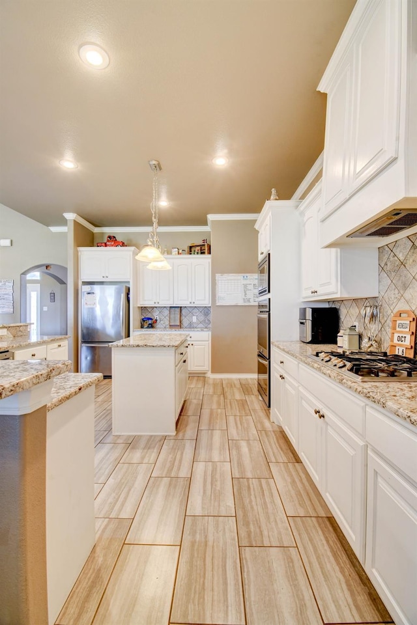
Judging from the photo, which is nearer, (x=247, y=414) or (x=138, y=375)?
(x=138, y=375)

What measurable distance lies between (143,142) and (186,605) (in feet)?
10.7

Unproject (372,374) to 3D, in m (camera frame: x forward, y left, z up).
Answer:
(1.27, -0.78, -0.29)

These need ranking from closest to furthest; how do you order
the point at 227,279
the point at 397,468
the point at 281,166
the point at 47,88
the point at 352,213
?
the point at 397,468 → the point at 352,213 → the point at 47,88 → the point at 281,166 → the point at 227,279

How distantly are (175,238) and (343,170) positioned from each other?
3974mm

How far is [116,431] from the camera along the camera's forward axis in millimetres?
2539

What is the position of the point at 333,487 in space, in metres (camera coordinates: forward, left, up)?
(1.34, -0.64, -0.89)

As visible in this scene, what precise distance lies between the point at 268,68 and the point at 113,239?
3.79 m

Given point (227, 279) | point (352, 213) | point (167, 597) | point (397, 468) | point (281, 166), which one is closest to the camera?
point (397, 468)

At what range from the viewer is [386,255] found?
6.11 ft

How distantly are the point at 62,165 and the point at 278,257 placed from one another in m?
2.66

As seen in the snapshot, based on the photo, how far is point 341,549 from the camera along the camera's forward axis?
1.30 metres

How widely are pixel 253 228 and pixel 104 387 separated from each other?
3.58 meters

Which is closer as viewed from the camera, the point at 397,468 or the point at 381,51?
the point at 397,468

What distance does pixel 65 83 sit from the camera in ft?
6.24

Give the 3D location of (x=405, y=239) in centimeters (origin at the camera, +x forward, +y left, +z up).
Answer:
(165, -123, 45)

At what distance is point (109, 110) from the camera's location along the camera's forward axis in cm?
216

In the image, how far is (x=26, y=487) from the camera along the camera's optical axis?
2.55 feet

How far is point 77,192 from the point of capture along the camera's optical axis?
12.2ft

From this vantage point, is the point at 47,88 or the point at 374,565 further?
the point at 47,88

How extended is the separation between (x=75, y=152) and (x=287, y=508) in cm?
361

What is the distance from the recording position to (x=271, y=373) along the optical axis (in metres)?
2.84

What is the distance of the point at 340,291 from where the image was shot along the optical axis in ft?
6.54
